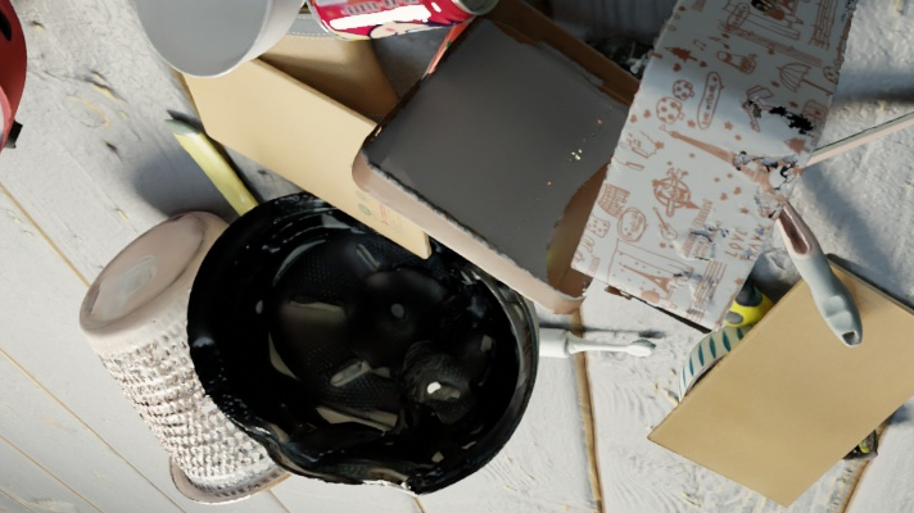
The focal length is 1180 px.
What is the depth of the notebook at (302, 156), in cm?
81.7
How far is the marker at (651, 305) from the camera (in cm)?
94.9
